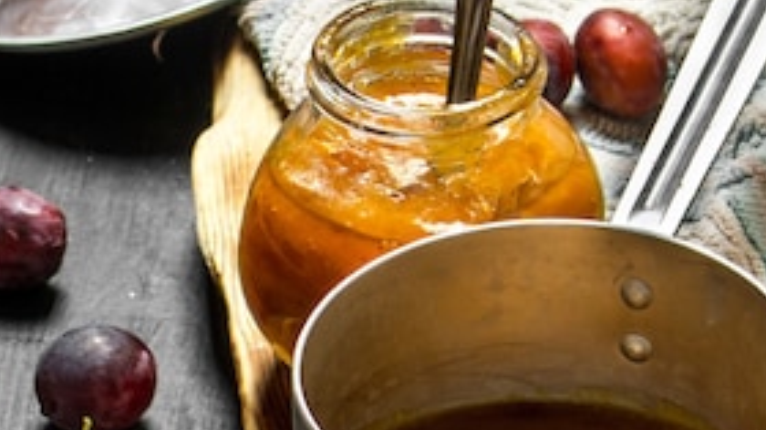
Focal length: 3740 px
[request] How much length does the glass jar have?
a: 7.0cm
b: 3.0cm
c: 4.6cm
d: 10.7cm
[reply] d
[request] Please give distance of the glass jar at pixel (400, 154) from the metal saucepan at pixel (564, 332).
a: 19.1cm
b: 9.6cm
c: 13.6cm
[reply] b
[request] How far off is the glass jar from whoever took this picture?
a: 39.1cm
b: 110.1cm
c: 65.6cm
[reply] b
[request] Give me the depth of the metal saucepan.
a: 22.2cm
b: 103.2cm
c: 47.8cm
d: 222.4cm
[reply] b
